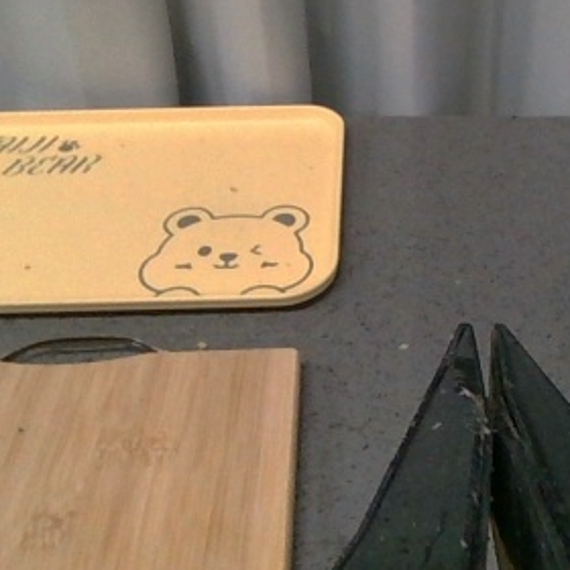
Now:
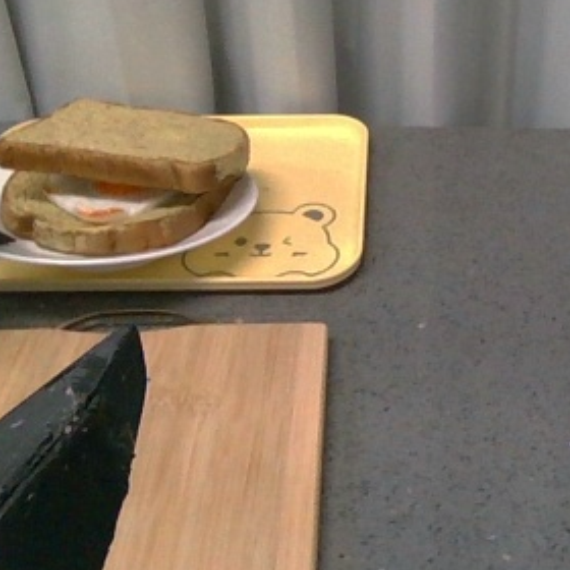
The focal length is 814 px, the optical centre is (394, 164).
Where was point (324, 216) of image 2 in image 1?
[296, 220]
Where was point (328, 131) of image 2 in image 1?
[300, 123]
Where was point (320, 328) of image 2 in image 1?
[291, 354]
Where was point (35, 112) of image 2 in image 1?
out of view
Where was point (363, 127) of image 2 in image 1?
[338, 118]
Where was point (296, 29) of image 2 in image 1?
[264, 14]
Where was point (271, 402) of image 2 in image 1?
[235, 445]
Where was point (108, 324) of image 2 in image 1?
[55, 353]
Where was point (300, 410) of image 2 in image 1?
[267, 454]
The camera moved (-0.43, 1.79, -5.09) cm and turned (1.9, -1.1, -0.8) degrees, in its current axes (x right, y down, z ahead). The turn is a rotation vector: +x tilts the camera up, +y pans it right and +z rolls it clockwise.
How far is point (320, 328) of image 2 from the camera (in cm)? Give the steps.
Same point in image 1: (291, 354)
Lens distortion: small
Corrected for the turn = (291, 354) rotated by (-1.9, 1.1, 0.8) degrees = (303, 381)
Disparity in y = 381 − 328 = 53 px
Pixels from centre = 381 − 164 = 217 px
Depth = (focal length × move down − pixels from centre × move ahead) / disparity = (814 × 1.79 − 217 × (-5.09)) / 53 = (1457.06 − (-1104.53)) / 53 = 2561.59 / 53 = 48.3 cm
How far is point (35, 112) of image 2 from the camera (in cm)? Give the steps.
Same point in image 1: out of view, so can't triangulate
Depth ≈ 75.2 cm
